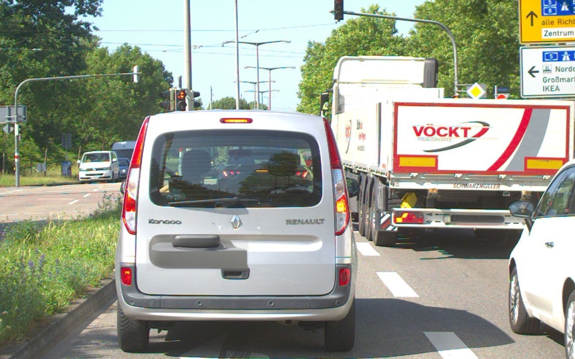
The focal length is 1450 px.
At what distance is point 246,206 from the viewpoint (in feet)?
32.5

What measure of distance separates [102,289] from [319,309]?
4427mm

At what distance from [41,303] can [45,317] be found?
0.47m

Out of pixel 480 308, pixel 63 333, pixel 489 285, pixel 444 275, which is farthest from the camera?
pixel 444 275

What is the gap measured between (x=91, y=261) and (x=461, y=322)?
4.44 m

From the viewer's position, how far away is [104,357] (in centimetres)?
1047

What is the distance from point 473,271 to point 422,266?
87cm

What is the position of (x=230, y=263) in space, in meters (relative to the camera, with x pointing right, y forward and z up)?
(-0.40, 10.11, -0.58)

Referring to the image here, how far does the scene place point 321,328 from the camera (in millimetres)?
10182

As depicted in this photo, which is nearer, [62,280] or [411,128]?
[62,280]

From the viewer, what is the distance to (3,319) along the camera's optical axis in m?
10.1

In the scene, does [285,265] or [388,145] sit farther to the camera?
[388,145]

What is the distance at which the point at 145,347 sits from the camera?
1028 cm

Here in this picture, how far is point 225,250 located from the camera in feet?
32.6

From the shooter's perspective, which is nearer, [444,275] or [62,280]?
[62,280]

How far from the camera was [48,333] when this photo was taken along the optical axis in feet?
35.5

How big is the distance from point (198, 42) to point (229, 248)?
31672 mm

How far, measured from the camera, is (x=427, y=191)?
21723 mm

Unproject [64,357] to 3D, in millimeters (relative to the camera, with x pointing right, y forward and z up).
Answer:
(-1637, 10628, -1297)

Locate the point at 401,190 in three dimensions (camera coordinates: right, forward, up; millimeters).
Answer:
(1694, 21489, -166)

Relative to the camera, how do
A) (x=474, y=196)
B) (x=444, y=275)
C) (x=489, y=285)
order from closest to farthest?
(x=489, y=285)
(x=444, y=275)
(x=474, y=196)

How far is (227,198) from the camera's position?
9.70 meters

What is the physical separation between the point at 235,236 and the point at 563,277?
2.38 meters
